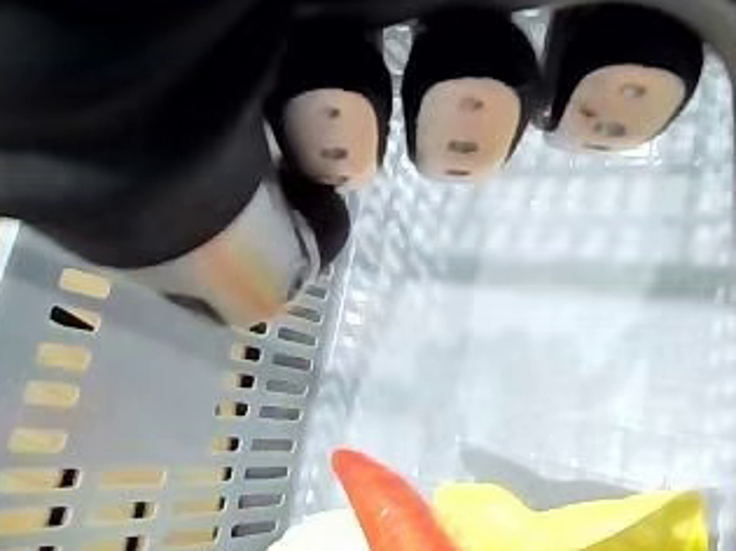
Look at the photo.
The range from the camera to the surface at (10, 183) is sixty-three millimetres.
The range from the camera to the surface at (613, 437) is three hundred five millimetres.
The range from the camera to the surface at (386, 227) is three hundred eighty-nine millimetres.
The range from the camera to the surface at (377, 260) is three hundred eighty-four millimetres.
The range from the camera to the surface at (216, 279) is ninety-two millimetres.
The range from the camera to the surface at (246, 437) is three hundred thirty-one millimetres.
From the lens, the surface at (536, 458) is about three hundred fifteen millimetres away.
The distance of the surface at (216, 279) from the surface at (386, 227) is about three hundred millimetres.
